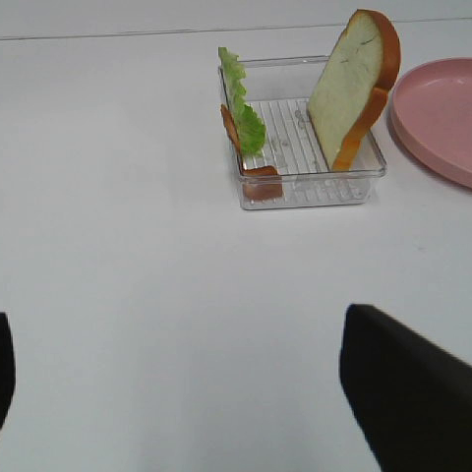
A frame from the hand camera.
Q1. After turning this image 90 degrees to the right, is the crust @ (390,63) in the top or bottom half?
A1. Bottom.

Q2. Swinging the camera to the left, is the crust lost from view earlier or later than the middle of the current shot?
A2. Earlier.

